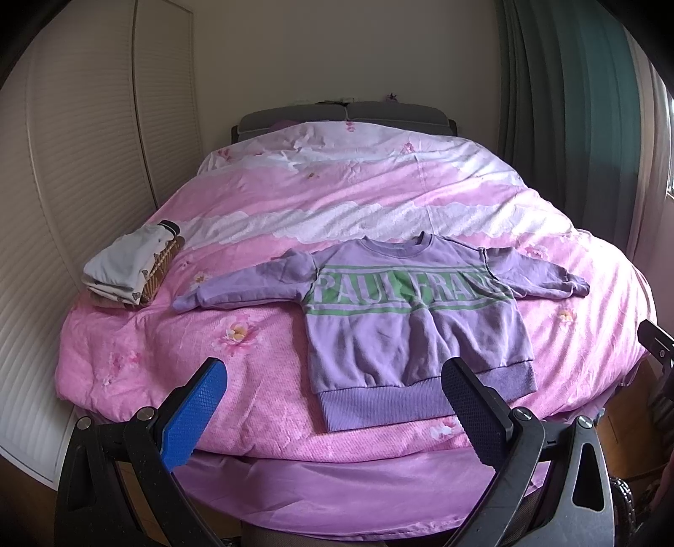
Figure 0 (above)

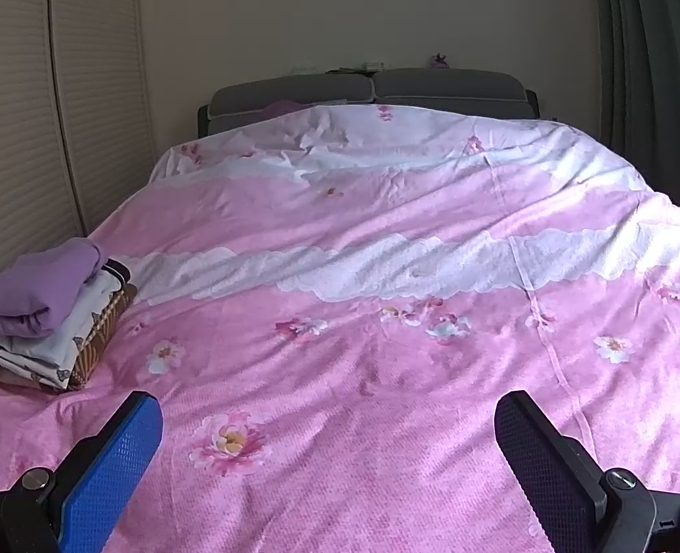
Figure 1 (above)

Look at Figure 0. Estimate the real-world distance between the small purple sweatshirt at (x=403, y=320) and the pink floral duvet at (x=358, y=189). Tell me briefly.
~45.3 cm
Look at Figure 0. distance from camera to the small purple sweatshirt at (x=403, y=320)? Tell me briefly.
Approximately 38.9 cm.
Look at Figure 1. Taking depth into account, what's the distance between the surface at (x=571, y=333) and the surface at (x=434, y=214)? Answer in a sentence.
The distance is about 34.7 cm.
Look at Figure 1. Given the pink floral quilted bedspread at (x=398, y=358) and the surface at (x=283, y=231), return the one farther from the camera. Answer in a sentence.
The surface at (x=283, y=231) is deeper.
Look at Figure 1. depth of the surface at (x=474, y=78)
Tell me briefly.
About 200.4 cm from the camera.
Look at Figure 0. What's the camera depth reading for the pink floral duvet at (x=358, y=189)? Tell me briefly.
Maybe 70.2 cm.
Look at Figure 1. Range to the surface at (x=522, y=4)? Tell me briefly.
Roughly 192.5 cm from the viewpoint.
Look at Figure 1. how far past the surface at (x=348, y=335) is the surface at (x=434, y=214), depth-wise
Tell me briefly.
Close to 21.9 cm.
